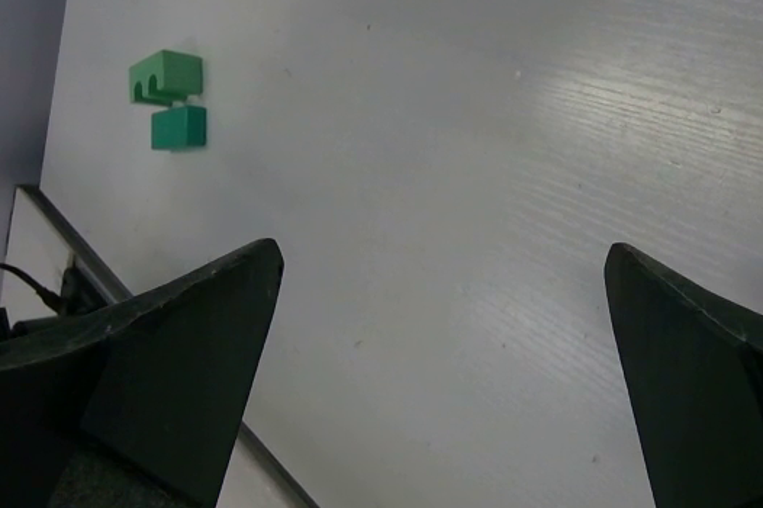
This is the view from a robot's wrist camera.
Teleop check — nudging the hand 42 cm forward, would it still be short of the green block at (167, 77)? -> no
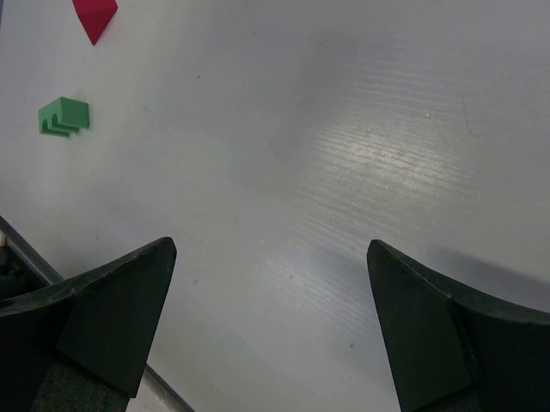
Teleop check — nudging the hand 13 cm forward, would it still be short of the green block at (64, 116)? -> yes
